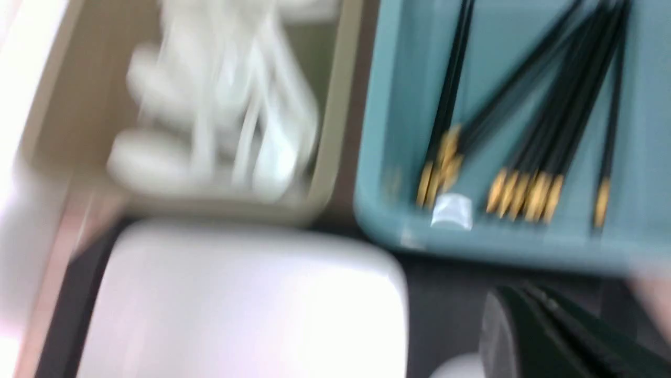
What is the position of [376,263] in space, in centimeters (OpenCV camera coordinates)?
(2.3, 4.9, 35.4)

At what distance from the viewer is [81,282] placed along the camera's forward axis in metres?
0.374

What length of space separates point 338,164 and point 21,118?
0.257 m

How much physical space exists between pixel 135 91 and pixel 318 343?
0.852 ft

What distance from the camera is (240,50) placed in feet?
1.298

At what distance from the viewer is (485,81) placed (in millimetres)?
391

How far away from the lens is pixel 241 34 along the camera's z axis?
0.400 m

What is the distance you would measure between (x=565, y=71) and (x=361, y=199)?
0.215m

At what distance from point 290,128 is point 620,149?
248mm

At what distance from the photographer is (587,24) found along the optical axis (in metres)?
0.387

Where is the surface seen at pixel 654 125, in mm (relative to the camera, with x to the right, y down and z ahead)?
(228, -53, 353)

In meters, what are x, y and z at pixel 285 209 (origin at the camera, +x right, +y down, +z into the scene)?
(-0.036, 0.007, 0.286)

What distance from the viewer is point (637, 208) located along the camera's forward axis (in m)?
0.341

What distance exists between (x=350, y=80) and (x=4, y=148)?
267 millimetres

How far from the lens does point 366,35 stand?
12.55 inches

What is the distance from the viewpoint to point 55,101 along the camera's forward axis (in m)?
0.337

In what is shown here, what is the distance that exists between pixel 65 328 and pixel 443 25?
0.387 m

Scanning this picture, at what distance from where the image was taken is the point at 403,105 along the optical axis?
34.5 centimetres
